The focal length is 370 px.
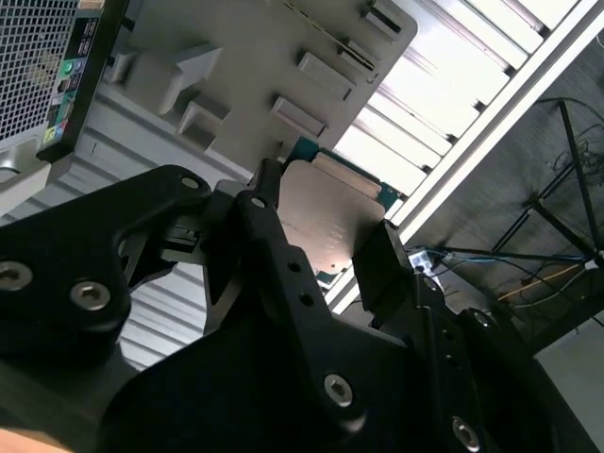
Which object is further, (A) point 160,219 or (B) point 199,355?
(A) point 160,219

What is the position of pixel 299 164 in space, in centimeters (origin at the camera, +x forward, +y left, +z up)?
(13.4, 0.0, 2.1)

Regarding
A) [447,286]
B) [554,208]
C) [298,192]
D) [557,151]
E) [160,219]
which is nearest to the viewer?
[160,219]

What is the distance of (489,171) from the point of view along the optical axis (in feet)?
4.119

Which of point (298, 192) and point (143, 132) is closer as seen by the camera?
point (298, 192)

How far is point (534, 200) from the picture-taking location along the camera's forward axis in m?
1.308

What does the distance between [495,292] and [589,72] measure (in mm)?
838

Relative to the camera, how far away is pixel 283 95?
362 mm

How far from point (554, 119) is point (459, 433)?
1.398 meters

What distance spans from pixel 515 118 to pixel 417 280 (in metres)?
0.337

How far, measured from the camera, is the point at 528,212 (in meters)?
1.317

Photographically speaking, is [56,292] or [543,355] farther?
[543,355]

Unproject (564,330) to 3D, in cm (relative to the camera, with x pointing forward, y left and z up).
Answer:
(122.0, -87.3, -35.1)

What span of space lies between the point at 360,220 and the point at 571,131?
1.275 meters

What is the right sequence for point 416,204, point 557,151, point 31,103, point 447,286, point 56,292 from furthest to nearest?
1. point 447,286
2. point 557,151
3. point 416,204
4. point 31,103
5. point 56,292

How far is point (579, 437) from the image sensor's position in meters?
0.081

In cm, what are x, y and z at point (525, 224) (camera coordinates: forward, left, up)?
(134.5, -81.5, 0.1)

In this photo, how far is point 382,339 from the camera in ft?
0.287

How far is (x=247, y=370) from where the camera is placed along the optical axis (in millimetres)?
67

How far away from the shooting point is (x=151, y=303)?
0.504 m

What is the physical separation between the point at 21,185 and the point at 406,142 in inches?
14.17

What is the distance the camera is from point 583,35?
0.335 m

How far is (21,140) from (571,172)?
58.20 inches
